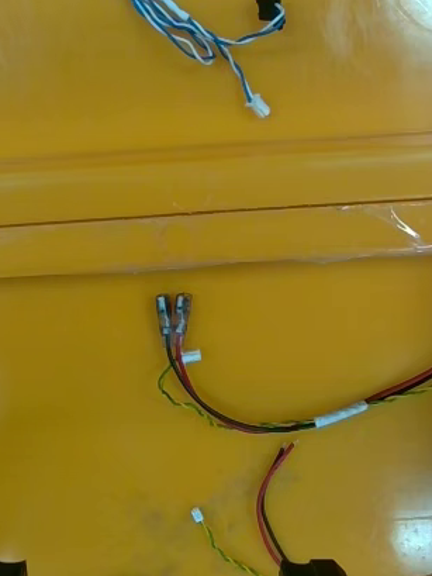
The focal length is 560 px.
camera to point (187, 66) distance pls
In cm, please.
Roughly 21.4 cm.
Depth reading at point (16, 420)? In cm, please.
Depth: 23.9 cm.
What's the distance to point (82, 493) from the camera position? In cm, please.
Close to 25.0 cm.
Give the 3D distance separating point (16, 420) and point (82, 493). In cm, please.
Around 4.7 cm, point to point.
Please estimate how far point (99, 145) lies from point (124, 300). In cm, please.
Straight line: 6.4 cm.
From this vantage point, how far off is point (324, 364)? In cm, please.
About 24.6 cm.
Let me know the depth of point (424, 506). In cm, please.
Approximately 26.6 cm.
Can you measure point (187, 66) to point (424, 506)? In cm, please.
Around 22.2 cm.
